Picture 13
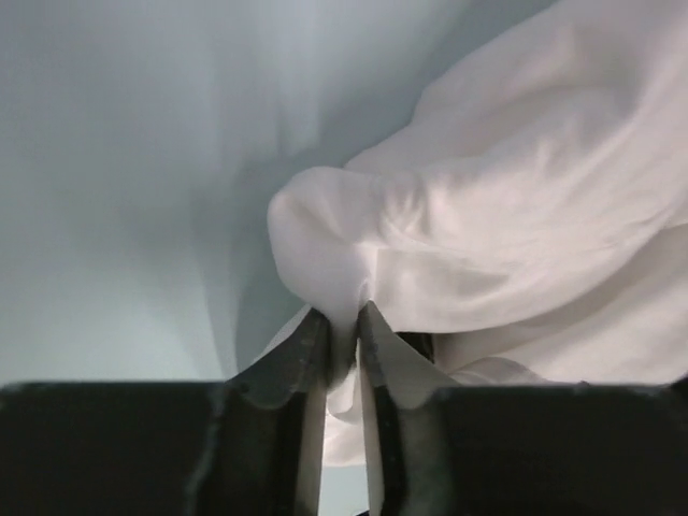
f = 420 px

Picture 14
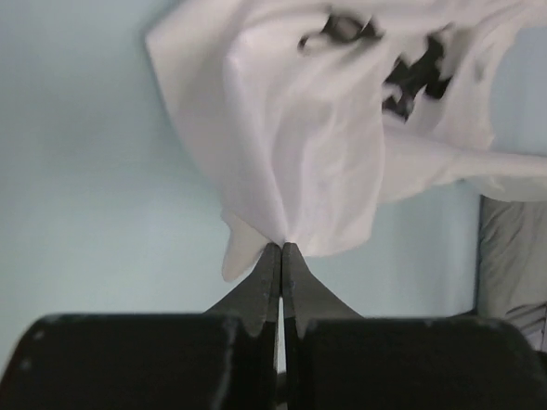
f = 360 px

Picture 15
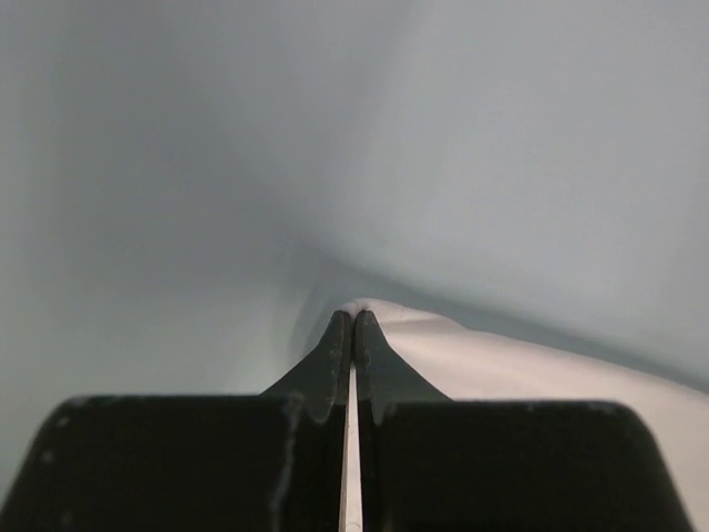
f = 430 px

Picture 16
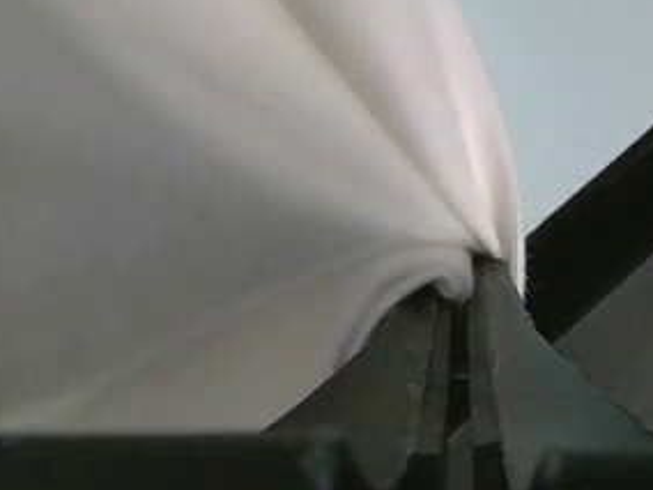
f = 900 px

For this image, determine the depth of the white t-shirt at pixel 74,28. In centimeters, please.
10.4 centimetres.
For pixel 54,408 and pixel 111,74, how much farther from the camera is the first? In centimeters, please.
Looks like 2.6 centimetres.
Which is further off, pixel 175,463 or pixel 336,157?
Pixel 336,157 is the farther one.
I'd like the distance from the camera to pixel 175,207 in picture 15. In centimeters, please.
Estimated at 13.3 centimetres.
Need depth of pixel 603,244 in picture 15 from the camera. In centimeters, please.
The camera is 20.9 centimetres from pixel 603,244 in picture 15.
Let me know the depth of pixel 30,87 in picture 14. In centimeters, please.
It's 26.3 centimetres away.
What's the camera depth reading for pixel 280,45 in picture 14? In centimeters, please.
Pixel 280,45 in picture 14 sits about 35.3 centimetres away.
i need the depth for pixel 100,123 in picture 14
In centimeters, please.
About 28.8 centimetres from the camera.
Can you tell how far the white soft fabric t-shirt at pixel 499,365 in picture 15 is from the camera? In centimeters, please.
About 20.1 centimetres from the camera.
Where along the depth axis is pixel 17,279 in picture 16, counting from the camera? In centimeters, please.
It's roughly 12.0 centimetres from the lens.
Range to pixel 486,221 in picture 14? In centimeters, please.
Roughly 57.2 centimetres from the viewpoint.
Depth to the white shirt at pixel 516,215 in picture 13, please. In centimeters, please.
Somewhere near 15.9 centimetres.
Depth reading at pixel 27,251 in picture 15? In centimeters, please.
About 12.2 centimetres from the camera.
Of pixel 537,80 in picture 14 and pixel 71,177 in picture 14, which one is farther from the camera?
Pixel 537,80 in picture 14 is deeper.
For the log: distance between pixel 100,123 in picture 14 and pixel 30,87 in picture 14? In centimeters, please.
About 5.0 centimetres, straight-line.
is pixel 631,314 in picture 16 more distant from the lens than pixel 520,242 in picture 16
yep
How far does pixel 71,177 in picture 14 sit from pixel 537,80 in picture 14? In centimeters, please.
Looks like 77.1 centimetres.
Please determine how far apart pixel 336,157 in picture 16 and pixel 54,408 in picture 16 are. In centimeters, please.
About 5.4 centimetres.
